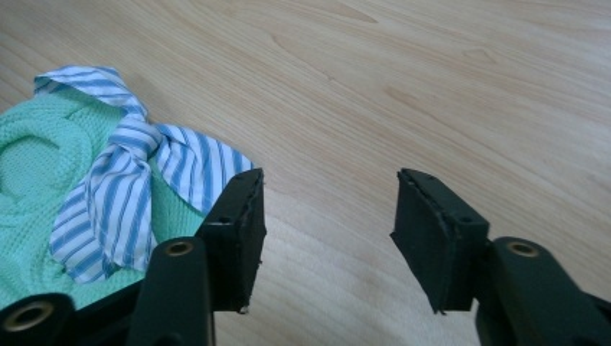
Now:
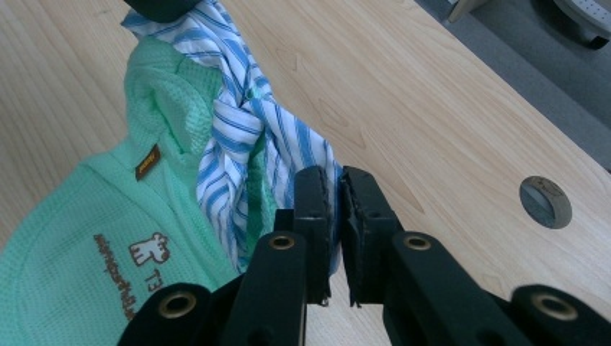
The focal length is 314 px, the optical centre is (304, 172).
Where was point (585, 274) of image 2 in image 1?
[581, 15]
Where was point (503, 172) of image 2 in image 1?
out of view
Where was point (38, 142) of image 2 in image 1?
out of view
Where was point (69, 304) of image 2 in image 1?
[13, 211]
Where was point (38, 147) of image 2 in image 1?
out of view
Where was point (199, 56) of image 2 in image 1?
moved
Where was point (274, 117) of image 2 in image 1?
moved
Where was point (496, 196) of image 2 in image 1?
out of view
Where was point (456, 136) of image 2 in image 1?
out of view
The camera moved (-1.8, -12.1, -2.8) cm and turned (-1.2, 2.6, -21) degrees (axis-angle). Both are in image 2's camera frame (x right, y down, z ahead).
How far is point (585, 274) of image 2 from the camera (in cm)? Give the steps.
In image 1: (581, 15)
Lens distortion: small
Corrected for the turn = (581, 15) rotated by (1.2, -2.6, 21) degrees = (596, 117)
Disparity in y = 117 - 274 = -157 px
Pixels from centre = 117 - 172 = -55 px
Depth = (focal length * move down - pixels from centre * move ahead) / disparity = (314 * (-12.1) - (-55) * (-2.8)) / (-157) = (-3799.4 - 154) / (-157) = -3953.4 / (-157) = 25.2 cm
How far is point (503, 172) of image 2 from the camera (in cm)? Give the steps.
In image 1: out of view, so can't triangulate
Depth: about 28.0 cm
